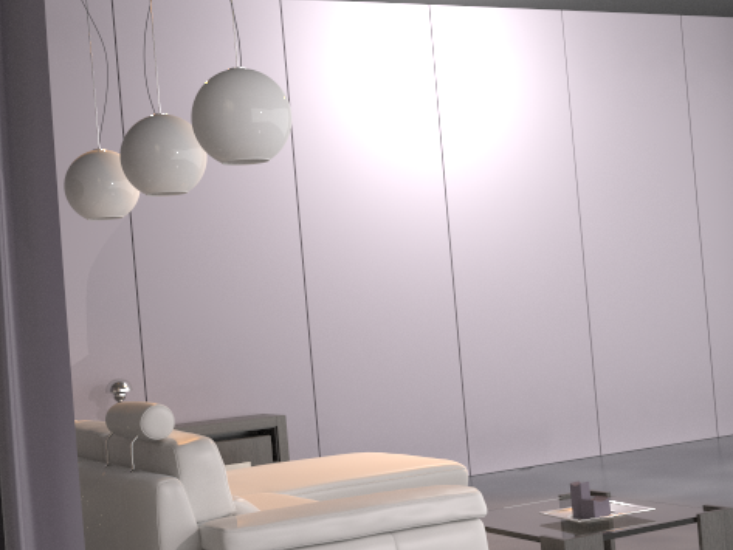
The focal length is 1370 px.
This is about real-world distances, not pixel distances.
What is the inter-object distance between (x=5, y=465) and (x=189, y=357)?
6.11m

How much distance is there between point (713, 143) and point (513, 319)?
2107 mm

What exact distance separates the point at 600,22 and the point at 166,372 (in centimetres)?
380

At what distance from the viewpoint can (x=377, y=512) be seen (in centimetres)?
375

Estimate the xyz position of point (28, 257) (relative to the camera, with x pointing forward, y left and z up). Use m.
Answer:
(1.91, 0.45, 0.02)

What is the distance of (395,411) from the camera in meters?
8.46

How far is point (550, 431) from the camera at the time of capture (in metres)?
8.91

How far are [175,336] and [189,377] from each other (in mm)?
243

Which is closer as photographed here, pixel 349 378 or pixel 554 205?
pixel 349 378

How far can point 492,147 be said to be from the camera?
8.86 m

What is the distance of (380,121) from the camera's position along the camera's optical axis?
28.0 feet

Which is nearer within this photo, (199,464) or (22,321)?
(22,321)

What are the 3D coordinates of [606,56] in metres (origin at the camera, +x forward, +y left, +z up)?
(9.28, -1.64, 1.49)

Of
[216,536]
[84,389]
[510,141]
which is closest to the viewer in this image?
[216,536]

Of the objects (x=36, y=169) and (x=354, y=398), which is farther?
(x=354, y=398)

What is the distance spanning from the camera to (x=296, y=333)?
822 cm

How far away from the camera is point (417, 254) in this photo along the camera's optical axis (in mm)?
8587

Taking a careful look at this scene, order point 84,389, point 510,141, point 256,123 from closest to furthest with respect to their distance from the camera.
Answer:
point 256,123, point 84,389, point 510,141

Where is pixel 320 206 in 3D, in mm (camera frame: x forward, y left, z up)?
(8344, 273, 409)

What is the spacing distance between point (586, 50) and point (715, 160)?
1282 mm

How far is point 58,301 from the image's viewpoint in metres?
1.92

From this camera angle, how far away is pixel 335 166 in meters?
8.40

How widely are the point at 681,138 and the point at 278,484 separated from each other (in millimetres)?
4970
